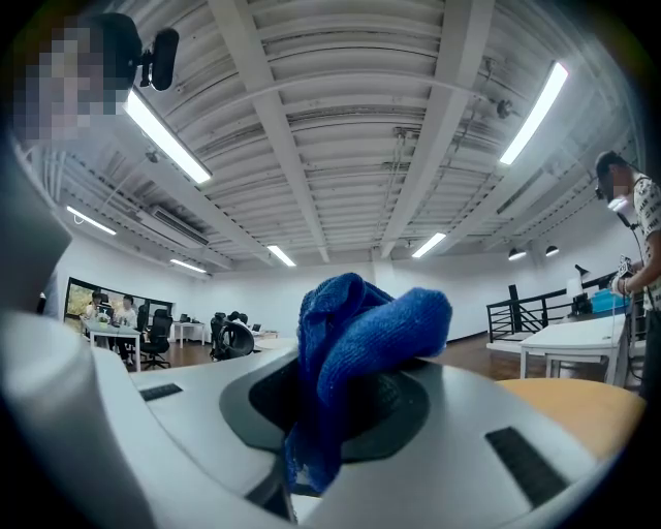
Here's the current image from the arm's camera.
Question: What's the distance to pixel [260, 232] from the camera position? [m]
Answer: It's 3.274 m away.

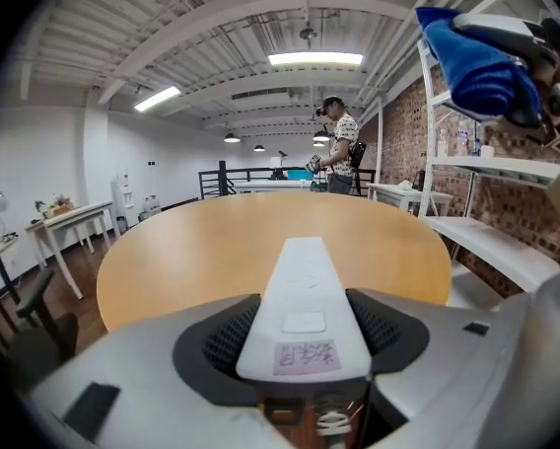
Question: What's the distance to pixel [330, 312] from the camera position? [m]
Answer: It's 0.073 m away.

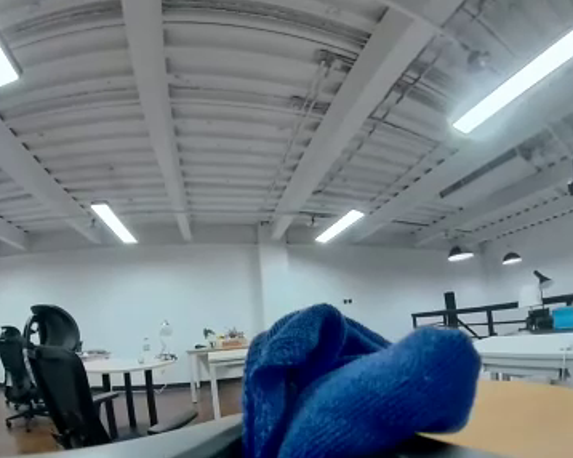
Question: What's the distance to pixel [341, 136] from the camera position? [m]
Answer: It's 2.180 m away.

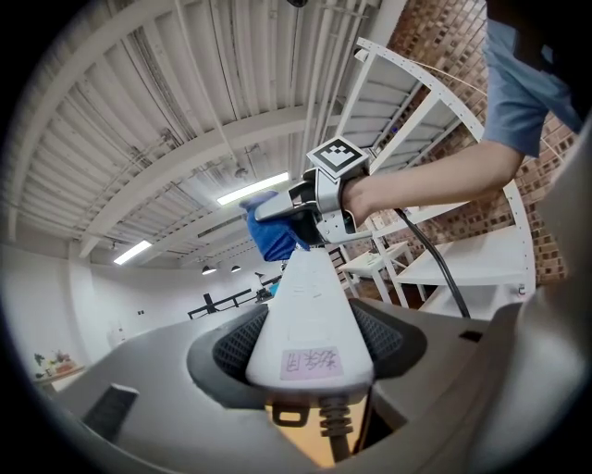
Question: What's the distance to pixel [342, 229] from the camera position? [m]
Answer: It's 0.161 m away.

